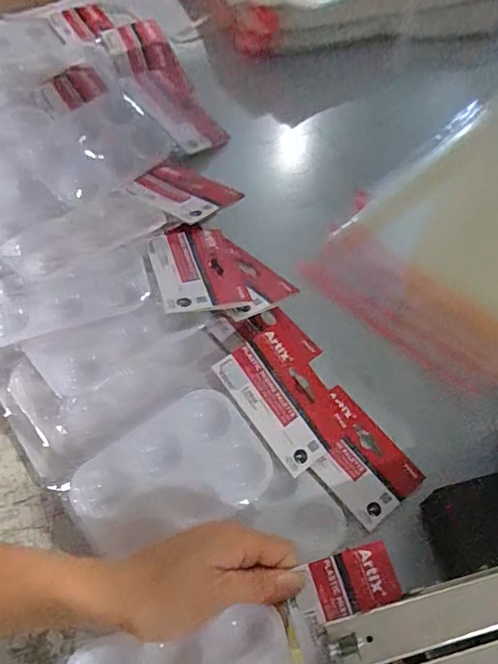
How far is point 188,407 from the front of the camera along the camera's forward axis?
0.34 metres

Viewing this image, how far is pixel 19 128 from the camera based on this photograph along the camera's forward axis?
50.4 cm

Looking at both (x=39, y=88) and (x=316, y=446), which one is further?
(x=39, y=88)

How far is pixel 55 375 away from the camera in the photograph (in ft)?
1.15

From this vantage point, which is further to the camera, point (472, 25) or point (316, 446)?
point (472, 25)

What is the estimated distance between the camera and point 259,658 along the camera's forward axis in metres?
0.24

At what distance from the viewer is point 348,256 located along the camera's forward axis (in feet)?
1.57

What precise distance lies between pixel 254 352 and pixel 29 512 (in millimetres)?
200

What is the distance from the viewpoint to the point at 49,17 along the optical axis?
2.167ft

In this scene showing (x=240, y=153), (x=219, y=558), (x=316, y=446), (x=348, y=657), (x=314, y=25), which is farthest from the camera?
(x=314, y=25)

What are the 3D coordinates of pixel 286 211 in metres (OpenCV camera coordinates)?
(0.045, -0.132, 0.614)

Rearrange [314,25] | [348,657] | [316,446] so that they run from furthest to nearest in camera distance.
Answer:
1. [314,25]
2. [316,446]
3. [348,657]

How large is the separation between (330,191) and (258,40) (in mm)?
173

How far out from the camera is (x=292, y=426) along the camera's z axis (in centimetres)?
35.6

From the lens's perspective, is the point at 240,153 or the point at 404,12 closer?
the point at 240,153

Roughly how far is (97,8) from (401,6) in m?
0.36

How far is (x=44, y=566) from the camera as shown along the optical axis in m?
0.24

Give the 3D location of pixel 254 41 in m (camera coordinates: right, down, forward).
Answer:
(0.009, -0.309, 0.624)

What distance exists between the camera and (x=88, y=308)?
370 mm

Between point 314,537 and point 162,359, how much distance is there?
0.17 metres

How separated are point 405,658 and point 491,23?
2.352ft

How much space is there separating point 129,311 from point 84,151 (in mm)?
216

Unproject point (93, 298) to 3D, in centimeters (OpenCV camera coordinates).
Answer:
(-11.2, -2.0, 37.7)
